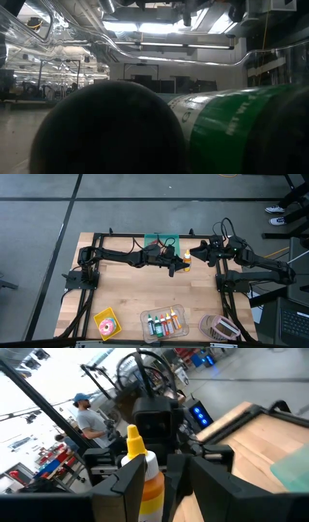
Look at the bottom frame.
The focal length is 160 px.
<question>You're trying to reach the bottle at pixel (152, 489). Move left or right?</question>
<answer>Left.</answer>
